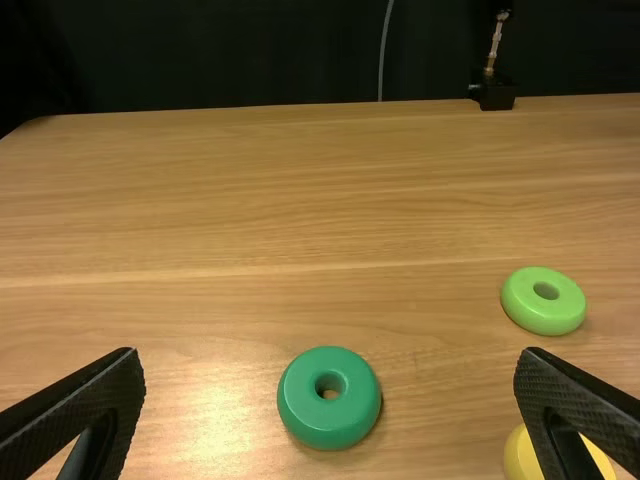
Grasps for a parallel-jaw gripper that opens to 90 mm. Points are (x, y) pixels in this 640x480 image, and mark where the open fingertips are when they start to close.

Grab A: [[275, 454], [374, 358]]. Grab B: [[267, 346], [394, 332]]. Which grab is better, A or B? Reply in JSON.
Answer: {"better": "A", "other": "misses"}

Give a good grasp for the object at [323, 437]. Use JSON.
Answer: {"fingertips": [[260, 404], [396, 401]]}

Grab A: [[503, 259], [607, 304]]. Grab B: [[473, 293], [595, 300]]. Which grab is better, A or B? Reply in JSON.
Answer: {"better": "B", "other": "slips"}

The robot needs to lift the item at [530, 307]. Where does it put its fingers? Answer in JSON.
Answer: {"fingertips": [[487, 283], [597, 333]]}

